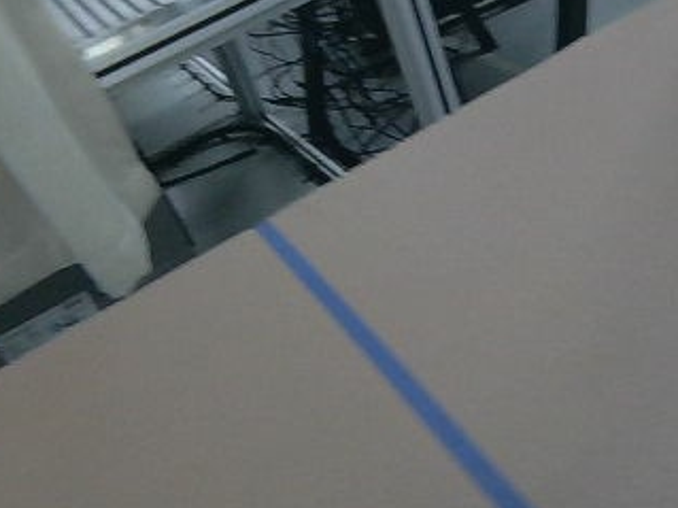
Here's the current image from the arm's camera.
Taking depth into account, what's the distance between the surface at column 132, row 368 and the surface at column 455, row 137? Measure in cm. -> about 23.7 centimetres
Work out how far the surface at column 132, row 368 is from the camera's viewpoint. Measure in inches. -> about 21.7 inches
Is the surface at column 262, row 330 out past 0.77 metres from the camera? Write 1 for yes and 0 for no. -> 0
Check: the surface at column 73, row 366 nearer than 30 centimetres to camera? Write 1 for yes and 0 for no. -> 0
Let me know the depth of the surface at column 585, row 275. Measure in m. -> about 0.463 metres
